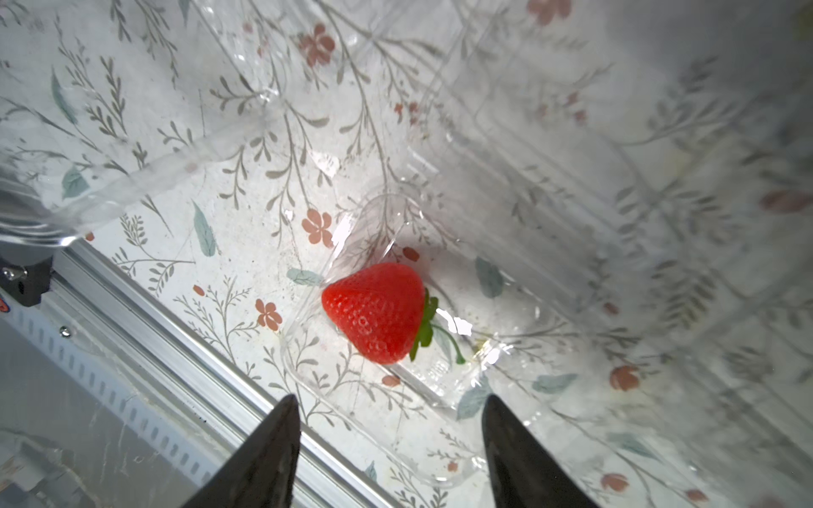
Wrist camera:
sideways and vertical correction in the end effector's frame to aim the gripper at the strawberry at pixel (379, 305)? 0.006 meters left and 0.022 meters up
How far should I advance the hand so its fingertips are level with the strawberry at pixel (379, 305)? Around 0.025 meters
